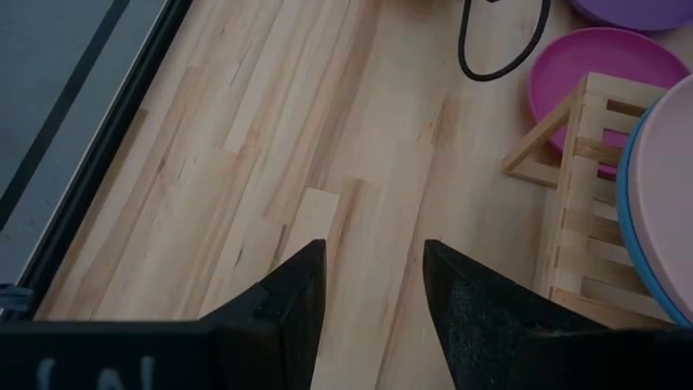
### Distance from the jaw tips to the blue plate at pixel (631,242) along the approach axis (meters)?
0.078 meters more.

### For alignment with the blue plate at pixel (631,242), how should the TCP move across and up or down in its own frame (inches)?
Move the gripper 5.8 inches to the right and 1.3 inches down.

